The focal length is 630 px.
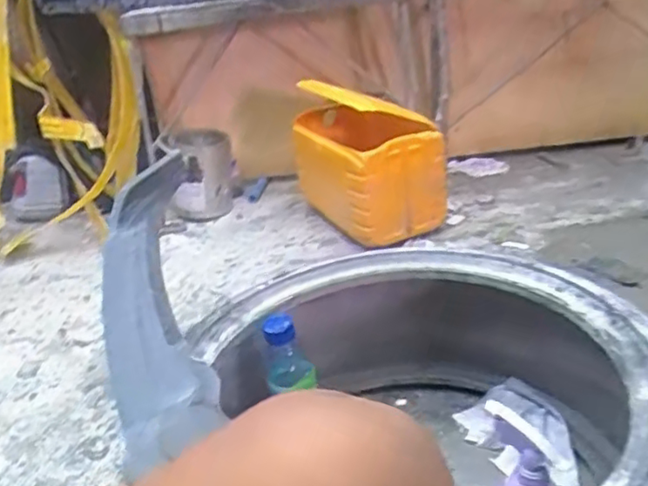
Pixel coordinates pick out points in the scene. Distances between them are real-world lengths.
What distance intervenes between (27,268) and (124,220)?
72.9 centimetres

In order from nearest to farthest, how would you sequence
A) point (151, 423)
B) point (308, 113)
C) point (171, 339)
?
point (151, 423) < point (171, 339) < point (308, 113)

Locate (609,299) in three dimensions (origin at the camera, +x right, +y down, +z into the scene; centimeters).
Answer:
(34.3, 6.8, 74.3)

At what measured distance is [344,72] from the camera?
1715 mm

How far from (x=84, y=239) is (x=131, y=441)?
1.15m

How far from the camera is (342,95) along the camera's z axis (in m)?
1.47

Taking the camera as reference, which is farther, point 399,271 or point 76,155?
point 76,155

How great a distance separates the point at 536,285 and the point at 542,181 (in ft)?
3.44

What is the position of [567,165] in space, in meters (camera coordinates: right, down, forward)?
(0.698, -0.221, 1.774)

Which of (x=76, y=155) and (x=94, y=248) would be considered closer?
(x=94, y=248)

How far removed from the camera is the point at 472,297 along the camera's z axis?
2.930ft

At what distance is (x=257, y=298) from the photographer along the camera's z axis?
85.0 centimetres

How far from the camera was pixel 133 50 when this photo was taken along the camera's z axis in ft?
5.55

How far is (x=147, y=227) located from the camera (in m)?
1.01

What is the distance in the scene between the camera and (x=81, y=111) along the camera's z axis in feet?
6.55

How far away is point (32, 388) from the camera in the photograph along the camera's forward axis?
1139 millimetres

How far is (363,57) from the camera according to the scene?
187.3cm

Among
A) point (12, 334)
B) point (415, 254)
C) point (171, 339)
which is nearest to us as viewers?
point (171, 339)

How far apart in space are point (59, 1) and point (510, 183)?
1321mm

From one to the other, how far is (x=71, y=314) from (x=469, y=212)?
37.38 inches

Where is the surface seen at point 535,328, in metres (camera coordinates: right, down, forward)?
(0.301, 0.122, 0.882)

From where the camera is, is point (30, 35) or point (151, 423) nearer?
point (151, 423)

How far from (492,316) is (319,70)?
105.3cm
